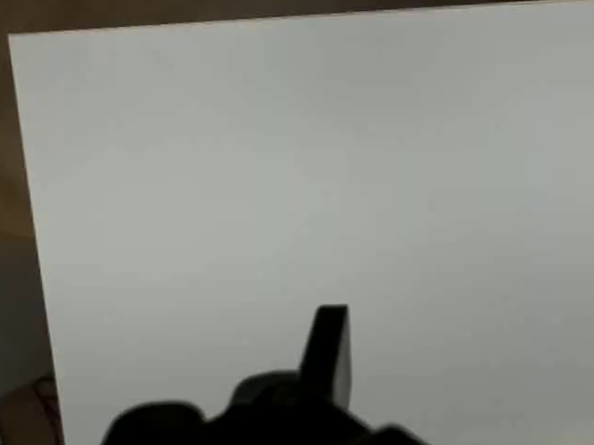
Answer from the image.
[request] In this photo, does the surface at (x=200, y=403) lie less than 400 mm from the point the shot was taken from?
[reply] No
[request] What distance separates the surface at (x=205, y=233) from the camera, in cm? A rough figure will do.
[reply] Estimated at 70 cm.
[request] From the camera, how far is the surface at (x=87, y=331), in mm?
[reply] Looks like 774 mm.
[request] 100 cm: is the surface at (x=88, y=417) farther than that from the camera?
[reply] No
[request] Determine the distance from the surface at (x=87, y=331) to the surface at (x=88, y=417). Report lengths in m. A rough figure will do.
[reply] About 0.10 m.
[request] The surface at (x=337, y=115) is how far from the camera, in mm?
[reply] That's 621 mm.
